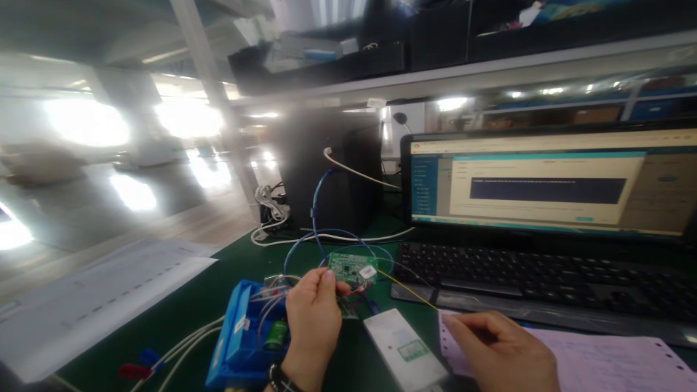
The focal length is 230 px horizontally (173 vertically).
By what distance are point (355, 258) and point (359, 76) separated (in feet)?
1.285

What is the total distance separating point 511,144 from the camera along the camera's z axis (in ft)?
1.296

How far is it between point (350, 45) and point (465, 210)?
1.480 ft

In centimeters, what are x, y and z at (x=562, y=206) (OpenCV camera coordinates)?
(38.0, 2.3, 42.1)

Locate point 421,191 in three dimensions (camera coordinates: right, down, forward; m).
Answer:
(0.155, -0.013, 0.495)

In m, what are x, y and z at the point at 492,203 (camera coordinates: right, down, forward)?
(0.279, 0.019, 0.457)

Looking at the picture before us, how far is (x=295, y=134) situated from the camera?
19.29 inches

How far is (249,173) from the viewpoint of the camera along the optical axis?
1.921 feet

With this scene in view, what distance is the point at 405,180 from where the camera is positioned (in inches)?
19.57

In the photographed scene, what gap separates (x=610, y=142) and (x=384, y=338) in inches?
19.61

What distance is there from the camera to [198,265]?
559mm

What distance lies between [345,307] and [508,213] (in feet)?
1.223

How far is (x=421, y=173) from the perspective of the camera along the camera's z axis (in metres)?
0.476

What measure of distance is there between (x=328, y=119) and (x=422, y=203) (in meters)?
0.307

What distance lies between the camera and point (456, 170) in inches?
17.70

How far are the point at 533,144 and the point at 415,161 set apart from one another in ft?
0.628

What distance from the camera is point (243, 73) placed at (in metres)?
0.427

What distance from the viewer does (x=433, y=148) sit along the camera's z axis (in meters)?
0.440
